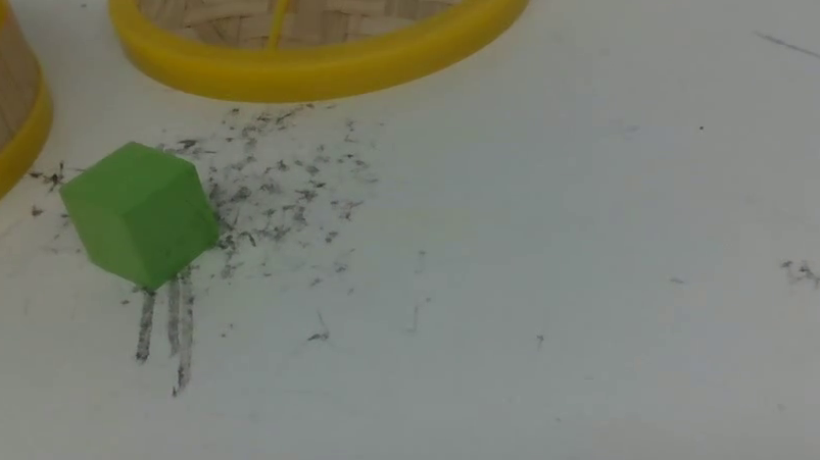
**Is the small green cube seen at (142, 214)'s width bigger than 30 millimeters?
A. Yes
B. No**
A.

